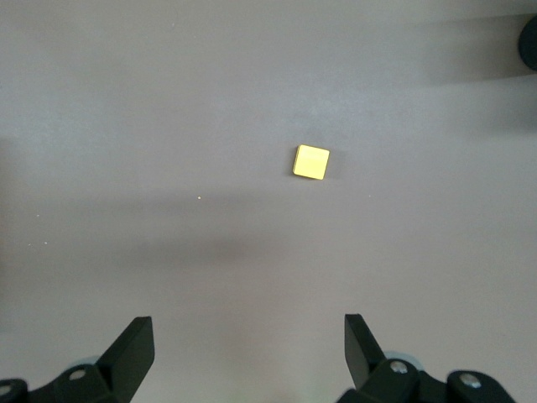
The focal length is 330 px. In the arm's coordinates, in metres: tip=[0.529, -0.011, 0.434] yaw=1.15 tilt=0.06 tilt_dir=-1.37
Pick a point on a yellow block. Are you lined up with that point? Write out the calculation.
Yellow block: pixel (312, 159)
Where the gripper would land: (273, 199)
Error right in the picture ≈ 0.068 m
Error up in the picture ≈ 0.074 m
Picture right, in the arm's axes = (cos(yaw), sin(yaw)) = (cos(1.15), sin(1.15)) = (0.408, 0.913)
Picture up, in the arm's axes = (-sin(yaw), cos(yaw)) = (-0.913, 0.408)
Move = error right × picture right + error up × picture up = 0.068 × (0.408, 0.913) + 0.074 × (-0.913, 0.408) = (-0.040, 0.092) m
Goal = tip + move = (0.529, -0.011) + (-0.040, 0.092) = (0.489, 0.081) m
Distance to move = √((-0.040)² + 0.092²) = 0.100 m
Lined up (within 0.02 m)? 0.100 ≥ 0.02, so no
